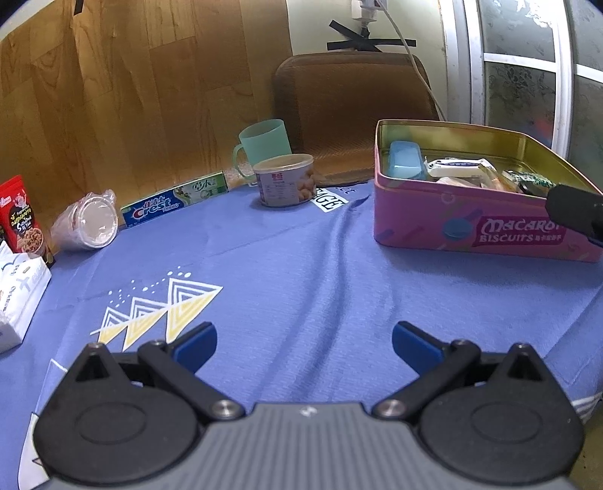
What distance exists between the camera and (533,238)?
209mm

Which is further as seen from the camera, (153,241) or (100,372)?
(153,241)

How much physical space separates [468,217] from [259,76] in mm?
447

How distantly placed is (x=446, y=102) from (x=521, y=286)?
2.021ft

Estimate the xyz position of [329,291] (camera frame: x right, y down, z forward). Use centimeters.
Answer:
(1.7, 2.6, 22.0)

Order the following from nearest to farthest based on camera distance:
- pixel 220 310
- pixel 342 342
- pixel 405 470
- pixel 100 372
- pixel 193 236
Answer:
pixel 405 470 → pixel 100 372 → pixel 342 342 → pixel 220 310 → pixel 193 236

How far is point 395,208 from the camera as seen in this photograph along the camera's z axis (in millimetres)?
238

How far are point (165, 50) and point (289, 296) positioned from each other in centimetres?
49.0

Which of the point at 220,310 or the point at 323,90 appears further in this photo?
the point at 323,90

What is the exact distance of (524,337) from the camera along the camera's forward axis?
0.156 meters

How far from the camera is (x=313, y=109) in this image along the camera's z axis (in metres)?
0.482

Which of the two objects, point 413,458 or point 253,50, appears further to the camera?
point 253,50

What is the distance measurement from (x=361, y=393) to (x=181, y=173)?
0.509m

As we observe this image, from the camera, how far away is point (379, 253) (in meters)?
0.256

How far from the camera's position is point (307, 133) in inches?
19.81

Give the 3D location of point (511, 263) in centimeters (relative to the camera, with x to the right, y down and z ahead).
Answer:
(19.6, 0.4, 21.9)

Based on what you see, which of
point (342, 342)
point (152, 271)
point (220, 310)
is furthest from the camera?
point (152, 271)

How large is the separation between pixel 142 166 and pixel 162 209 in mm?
121

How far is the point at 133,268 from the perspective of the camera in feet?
0.973

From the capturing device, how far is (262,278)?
0.820 feet

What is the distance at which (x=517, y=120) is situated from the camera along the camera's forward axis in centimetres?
45.7

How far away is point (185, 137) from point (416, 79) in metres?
0.499

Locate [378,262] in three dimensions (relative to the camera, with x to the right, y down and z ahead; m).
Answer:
(0.062, 0.004, 0.245)
